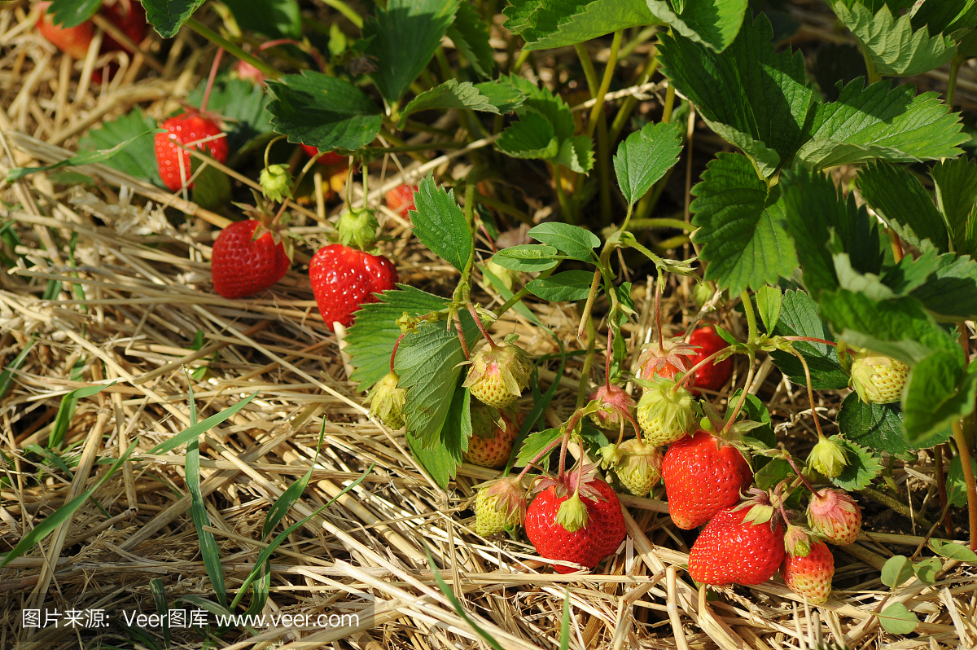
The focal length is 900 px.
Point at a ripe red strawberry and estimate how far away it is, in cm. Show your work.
Position in the image: (581, 538)
Endpoints: (526, 518), (624, 527)
Size in pixels = √((624 − 526)² + (527 − 518)²) = 98 px
Real size ≈ 3.4 cm
Depth = focal length × real size ÷ size in pixels = 900 × 3.4 ÷ 98 = 31.2 cm
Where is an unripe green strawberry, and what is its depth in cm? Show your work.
Position in the image: (665, 412)
Endpoints: (658, 445), (672, 381)
Size in pixels = √((672 − 658)² + (445 − 381)²) = 66 px
Real size ≈ 2.2 cm
Depth = focal length × real size ÷ size in pixels = 900 × 2.2 ÷ 66 = 30.0 cm
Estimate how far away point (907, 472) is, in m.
0.354
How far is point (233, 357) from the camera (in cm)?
42.1
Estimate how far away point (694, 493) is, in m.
0.303
